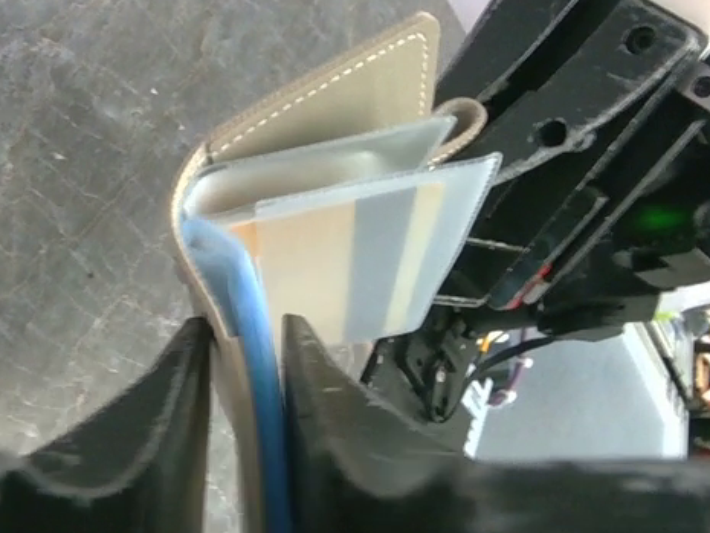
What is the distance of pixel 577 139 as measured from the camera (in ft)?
0.62

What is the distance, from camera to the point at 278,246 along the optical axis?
0.463 ft

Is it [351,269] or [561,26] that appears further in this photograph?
[561,26]

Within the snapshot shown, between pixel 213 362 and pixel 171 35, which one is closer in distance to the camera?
pixel 213 362

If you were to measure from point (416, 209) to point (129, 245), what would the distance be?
0.20 metres

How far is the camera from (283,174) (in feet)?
0.43

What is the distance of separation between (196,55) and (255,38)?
5.8 centimetres

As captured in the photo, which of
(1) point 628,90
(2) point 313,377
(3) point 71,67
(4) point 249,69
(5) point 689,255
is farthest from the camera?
(4) point 249,69

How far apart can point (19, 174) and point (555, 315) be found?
1.131 feet

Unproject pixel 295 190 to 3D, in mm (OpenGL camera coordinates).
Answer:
(-13, 16, -135)

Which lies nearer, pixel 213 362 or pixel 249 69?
pixel 213 362

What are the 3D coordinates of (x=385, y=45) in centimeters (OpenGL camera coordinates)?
(0.6, 4.5, -13.5)

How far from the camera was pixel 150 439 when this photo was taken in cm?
7.8

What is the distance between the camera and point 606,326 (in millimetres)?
443

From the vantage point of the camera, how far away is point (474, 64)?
19.9 centimetres

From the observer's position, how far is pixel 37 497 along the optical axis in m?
0.03

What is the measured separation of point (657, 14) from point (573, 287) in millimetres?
269

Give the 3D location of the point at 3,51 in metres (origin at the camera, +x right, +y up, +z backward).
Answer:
(-0.154, 0.095, -0.267)

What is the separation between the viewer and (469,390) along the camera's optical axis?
528 millimetres

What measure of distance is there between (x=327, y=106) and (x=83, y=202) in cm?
19.4

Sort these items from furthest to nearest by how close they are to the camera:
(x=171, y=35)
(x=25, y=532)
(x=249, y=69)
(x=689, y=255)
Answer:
(x=249, y=69), (x=171, y=35), (x=689, y=255), (x=25, y=532)

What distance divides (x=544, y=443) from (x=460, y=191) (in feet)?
1.73

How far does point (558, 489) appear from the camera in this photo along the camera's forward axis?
0.114 feet
